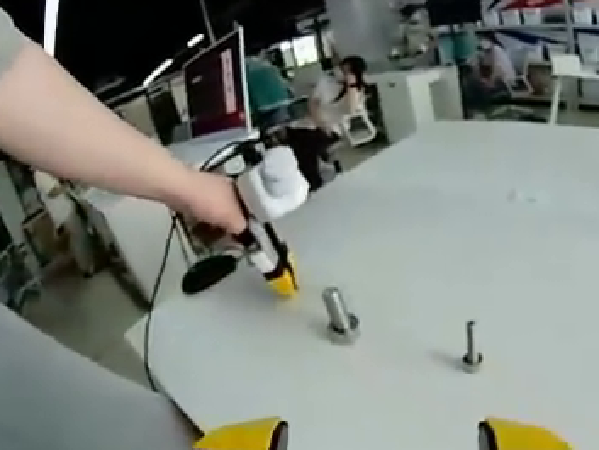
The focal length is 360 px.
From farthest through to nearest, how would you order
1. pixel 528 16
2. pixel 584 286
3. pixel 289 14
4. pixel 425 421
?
pixel 289 14, pixel 528 16, pixel 584 286, pixel 425 421

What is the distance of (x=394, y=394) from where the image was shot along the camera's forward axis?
11.78 inches

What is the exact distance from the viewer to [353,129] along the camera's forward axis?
2.736m

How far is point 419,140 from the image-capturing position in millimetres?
1025

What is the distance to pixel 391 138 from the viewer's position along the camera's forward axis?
3.721 metres

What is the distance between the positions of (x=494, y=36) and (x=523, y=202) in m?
5.104

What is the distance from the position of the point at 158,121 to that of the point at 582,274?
16.298 feet

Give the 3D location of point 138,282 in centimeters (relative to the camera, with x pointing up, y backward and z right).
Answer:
(-33.1, -210.3, -103.3)

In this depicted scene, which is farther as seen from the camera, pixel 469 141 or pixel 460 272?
pixel 469 141

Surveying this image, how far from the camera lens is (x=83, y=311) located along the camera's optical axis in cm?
261.2

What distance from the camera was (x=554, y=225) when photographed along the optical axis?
446 millimetres

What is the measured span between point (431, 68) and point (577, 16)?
237.6cm

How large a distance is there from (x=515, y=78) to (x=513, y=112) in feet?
1.813

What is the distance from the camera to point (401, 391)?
0.986 ft

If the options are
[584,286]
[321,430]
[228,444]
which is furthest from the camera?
[584,286]

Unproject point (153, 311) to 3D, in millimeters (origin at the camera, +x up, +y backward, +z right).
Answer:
(-146, -602, -269)

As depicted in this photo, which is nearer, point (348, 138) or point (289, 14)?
point (348, 138)

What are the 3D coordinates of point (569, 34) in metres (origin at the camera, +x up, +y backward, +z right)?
(2.760, -3.354, 3.411)

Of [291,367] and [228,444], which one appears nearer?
[228,444]

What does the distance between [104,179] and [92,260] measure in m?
3.639

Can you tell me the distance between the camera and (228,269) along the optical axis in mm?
622

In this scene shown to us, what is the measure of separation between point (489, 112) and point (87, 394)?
4.500 metres

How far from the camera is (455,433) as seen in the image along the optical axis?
0.784 feet
